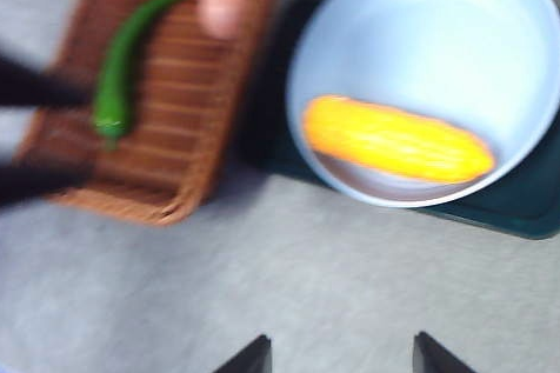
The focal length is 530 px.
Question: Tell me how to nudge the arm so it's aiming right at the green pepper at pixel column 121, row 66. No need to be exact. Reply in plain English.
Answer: Translate 194 millimetres left and 31 millimetres up.

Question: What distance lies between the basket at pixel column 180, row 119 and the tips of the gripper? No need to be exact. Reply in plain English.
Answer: Around 390 millimetres to the basket at pixel column 180, row 119.

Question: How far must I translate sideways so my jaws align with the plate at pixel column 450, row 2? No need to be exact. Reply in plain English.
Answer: Roughly 83 millimetres right for the plate at pixel column 450, row 2.

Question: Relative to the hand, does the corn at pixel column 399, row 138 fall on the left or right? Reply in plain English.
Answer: Going by the photo, right.

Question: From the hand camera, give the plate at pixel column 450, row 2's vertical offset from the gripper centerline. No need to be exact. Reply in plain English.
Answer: I'd say 82 millimetres up.

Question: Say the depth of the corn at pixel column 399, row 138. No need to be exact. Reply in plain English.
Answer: The camera is 356 millimetres from the corn at pixel column 399, row 138.

